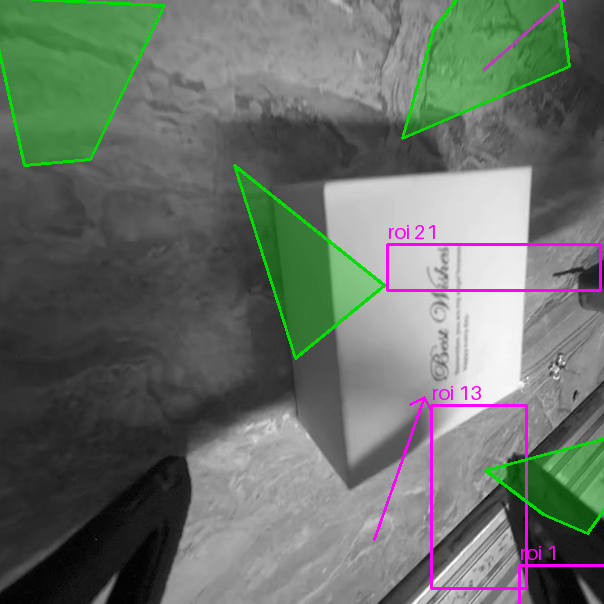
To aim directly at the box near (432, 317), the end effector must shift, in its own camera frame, up.
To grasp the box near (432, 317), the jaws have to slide right.
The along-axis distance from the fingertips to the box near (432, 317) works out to 2.2 centimeters.
